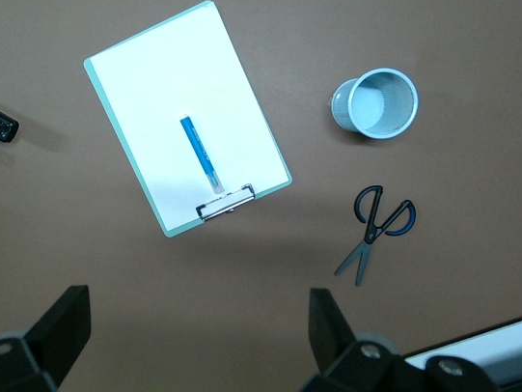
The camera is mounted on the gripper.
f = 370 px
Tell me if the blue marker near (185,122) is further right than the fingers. nope
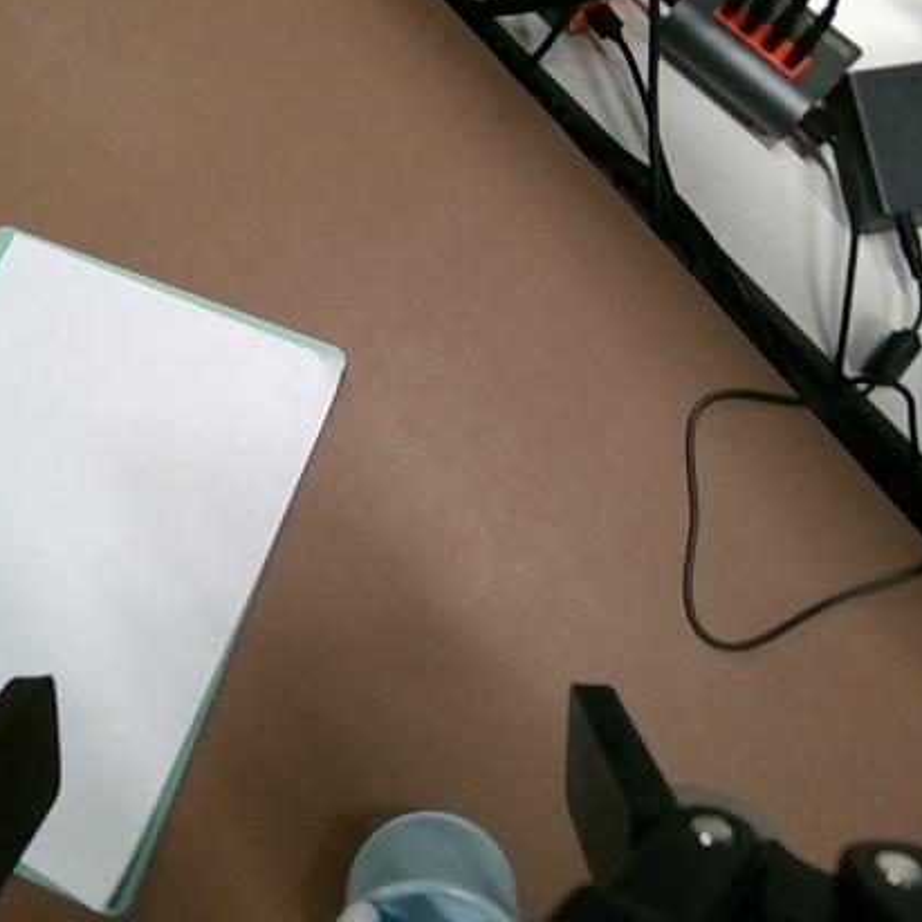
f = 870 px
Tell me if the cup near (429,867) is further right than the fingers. yep
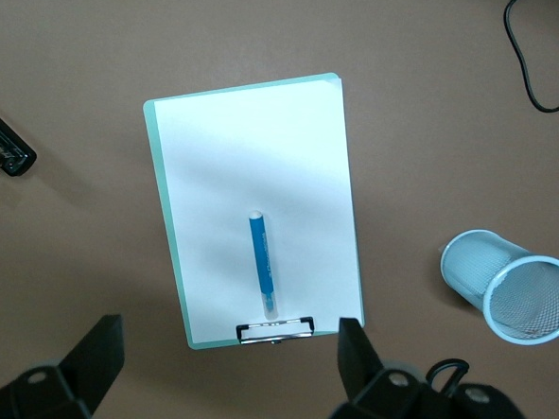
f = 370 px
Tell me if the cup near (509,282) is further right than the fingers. yep
